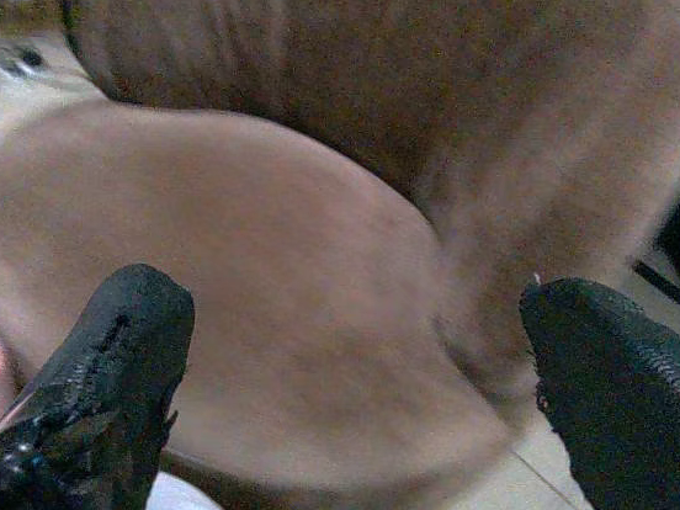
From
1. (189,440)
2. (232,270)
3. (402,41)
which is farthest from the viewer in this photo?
(402,41)

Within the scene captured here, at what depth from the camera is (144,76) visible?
767 millimetres

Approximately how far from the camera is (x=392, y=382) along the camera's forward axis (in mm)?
456

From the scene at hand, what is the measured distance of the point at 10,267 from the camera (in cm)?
47.8

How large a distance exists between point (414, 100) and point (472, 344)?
0.360 meters

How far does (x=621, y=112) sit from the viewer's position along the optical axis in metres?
0.418

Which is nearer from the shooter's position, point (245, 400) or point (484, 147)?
point (245, 400)

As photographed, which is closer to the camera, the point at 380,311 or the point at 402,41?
the point at 380,311

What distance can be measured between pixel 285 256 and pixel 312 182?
172 mm

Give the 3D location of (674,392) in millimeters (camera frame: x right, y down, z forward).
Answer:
(42, 17, 64)

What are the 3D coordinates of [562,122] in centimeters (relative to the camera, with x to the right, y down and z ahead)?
(19.5, -11.6, 44.5)

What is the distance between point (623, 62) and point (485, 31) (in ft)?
0.651

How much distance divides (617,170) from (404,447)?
0.282 meters

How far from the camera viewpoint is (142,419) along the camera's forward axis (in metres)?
0.072

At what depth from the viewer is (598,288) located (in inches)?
3.48

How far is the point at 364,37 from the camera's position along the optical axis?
711mm

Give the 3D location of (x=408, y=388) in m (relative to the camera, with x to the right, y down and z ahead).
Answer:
(0.062, 0.121, 0.457)

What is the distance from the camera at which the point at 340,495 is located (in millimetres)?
408

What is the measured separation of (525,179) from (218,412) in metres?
0.323

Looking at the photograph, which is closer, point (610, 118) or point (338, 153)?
point (610, 118)

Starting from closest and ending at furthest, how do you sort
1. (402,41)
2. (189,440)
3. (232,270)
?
(189,440) < (232,270) < (402,41)

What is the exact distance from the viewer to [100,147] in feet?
2.029

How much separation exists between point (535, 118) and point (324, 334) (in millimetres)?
285
